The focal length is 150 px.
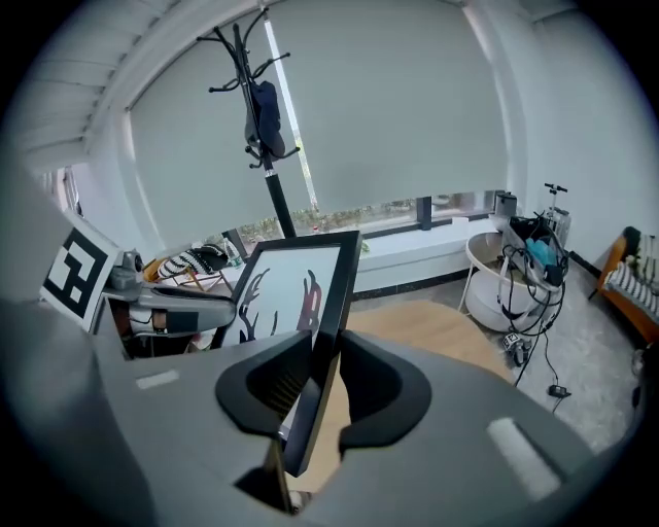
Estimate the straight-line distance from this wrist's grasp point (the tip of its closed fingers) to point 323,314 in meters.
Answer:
0.01

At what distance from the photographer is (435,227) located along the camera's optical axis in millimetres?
1155

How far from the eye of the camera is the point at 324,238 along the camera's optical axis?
6.25 inches

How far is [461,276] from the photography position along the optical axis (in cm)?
108.4

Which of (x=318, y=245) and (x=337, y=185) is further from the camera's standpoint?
(x=337, y=185)

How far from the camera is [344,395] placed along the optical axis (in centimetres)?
33.7

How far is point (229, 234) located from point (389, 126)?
150.6cm

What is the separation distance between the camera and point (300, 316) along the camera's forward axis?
12.3 cm

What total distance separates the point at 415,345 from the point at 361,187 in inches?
37.51

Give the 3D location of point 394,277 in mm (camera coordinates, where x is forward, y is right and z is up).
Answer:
(1092, 491, -144)

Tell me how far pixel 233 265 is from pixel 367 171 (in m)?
1.23

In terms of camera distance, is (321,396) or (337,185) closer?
(321,396)

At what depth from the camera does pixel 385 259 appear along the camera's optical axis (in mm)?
1016

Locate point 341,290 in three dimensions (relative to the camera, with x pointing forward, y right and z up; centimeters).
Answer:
(11.9, 1.0, -2.6)

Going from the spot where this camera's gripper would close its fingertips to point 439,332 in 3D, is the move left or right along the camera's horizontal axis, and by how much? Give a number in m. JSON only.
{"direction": "right", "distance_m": 0.343}

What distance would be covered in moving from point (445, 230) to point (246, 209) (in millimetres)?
1591

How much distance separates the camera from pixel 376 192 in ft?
3.29

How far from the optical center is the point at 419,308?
48.8 centimetres

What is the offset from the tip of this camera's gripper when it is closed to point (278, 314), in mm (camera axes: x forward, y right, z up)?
(28, -39, 1)

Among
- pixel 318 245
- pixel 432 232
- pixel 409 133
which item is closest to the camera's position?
pixel 318 245

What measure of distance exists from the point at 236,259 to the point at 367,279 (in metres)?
1.03

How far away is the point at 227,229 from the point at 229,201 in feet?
0.80

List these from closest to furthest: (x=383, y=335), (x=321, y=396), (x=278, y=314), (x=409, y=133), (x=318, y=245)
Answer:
(x=321, y=396) < (x=278, y=314) < (x=318, y=245) < (x=383, y=335) < (x=409, y=133)

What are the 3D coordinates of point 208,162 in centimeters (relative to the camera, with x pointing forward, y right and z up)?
(90.5, -91.8, 73.5)

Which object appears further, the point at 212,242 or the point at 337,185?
the point at 212,242

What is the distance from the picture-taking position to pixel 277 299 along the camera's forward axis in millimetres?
145

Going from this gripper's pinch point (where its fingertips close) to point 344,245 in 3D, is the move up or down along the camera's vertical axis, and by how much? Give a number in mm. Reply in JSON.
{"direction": "up", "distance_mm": 65}
